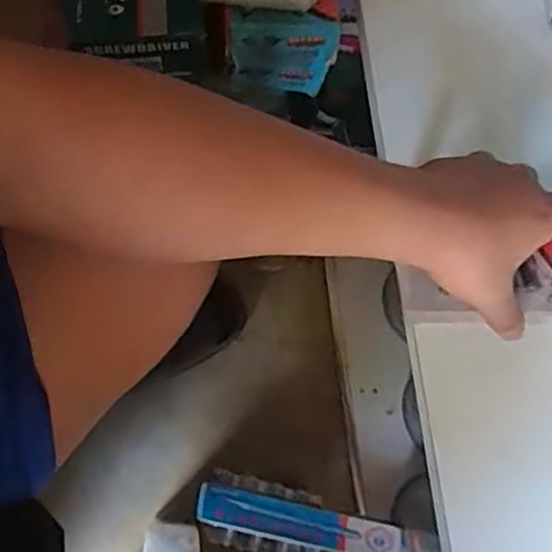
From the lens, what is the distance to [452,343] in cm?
52.3

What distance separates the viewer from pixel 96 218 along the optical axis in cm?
30.0

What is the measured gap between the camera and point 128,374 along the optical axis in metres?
0.425

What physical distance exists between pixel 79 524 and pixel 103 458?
72mm

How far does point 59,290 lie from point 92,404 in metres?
0.128

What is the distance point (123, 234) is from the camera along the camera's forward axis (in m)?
0.311

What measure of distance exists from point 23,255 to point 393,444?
1.881ft

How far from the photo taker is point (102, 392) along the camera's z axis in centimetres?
43.1

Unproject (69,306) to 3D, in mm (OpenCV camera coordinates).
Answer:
(-114, 16, 348)

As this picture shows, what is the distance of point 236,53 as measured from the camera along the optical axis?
54.0 cm

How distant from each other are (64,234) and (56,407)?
6.32 inches

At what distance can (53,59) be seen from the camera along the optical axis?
27.9 centimetres

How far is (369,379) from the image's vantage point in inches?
31.82

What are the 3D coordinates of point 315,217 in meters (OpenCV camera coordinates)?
(0.018, -0.032, 0.343)

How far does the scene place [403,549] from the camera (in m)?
0.731

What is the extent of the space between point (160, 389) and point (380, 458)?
0.261 m

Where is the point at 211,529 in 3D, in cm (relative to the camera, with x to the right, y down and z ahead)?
(-7.6, 26.3, 73.5)

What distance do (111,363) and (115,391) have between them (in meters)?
0.034
